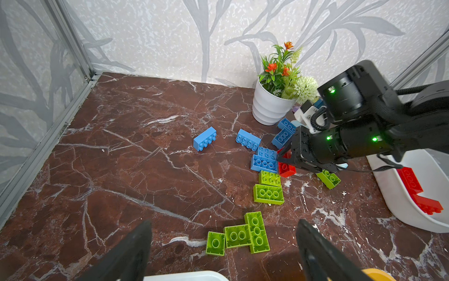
If a conveyor moved the green brick at column 259, row 246 sideways until it reached the gripper, would it carry the green brick at column 259, row 246 right or left in the camera image?
left

Suppose the image is rotated 180 degrees. Which of the lime green lego at column 269, row 179 or the green brick at column 259, row 246 would end up nearer the bottom edge?
the lime green lego

